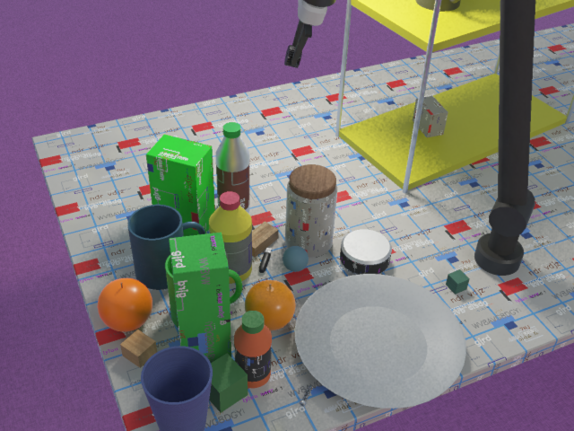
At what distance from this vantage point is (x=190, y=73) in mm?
2893

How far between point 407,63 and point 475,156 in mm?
404

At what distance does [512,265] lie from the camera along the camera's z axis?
117.9cm

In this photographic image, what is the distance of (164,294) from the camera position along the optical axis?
1143 mm

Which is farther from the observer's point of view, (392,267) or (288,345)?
(392,267)

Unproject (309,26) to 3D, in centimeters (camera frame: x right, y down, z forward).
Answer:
(3.5, -28.5, 108.3)

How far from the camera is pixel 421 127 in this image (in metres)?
1.48

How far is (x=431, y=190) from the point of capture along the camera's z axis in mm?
1364

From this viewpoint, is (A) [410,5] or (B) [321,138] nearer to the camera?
(A) [410,5]

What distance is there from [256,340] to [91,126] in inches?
29.10

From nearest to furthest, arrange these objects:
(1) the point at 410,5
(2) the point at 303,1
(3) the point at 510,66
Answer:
1. (3) the point at 510,66
2. (2) the point at 303,1
3. (1) the point at 410,5

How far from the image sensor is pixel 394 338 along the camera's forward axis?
3.559 feet

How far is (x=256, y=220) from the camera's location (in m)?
1.28

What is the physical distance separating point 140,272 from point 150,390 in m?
0.26

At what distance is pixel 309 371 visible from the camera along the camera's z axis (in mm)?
1012

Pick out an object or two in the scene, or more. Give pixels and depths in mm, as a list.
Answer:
- block (227, 382): 963 mm
- cube (457, 281): 1150 mm

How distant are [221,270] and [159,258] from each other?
9.14 inches

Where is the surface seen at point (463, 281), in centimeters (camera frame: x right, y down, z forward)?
(28.3, 10.6, 115.0)
